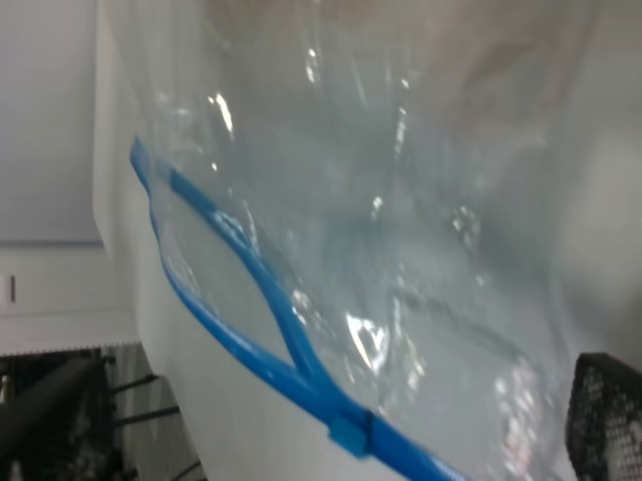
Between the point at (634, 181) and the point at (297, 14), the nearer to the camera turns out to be the point at (634, 181).
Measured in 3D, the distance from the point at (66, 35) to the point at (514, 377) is 86.9 cm.
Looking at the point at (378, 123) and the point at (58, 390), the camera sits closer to the point at (58, 390).
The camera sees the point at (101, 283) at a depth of 171.2 cm.
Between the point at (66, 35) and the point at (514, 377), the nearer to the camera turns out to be the point at (514, 377).
